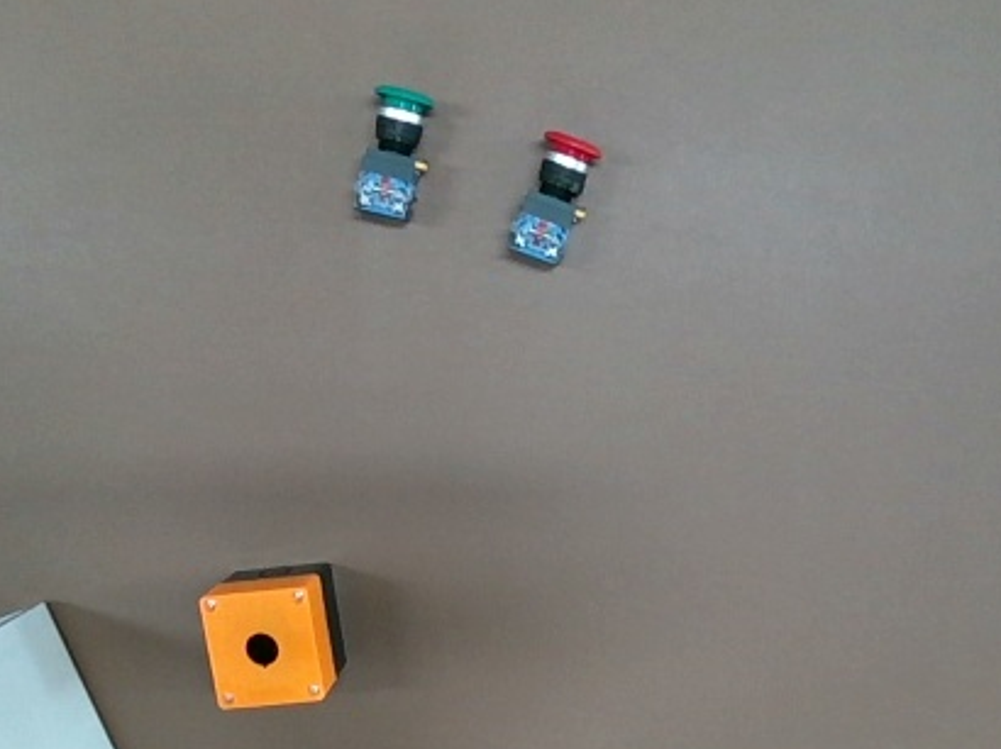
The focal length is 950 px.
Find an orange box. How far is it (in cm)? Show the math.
Position in the image: (269, 623)
Edges: (207, 645), (340, 629)
Apparent span = √((340 - 207)² + (645 - 629)²) = 134 px
Actual span ≈ 8.7 cm
Distance from the camera = focal length · actual span / apparent span = 950 · 8.7 / 134 = 61.7 cm
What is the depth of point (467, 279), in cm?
62.9
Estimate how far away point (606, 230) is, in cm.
61.9
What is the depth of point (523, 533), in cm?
65.9
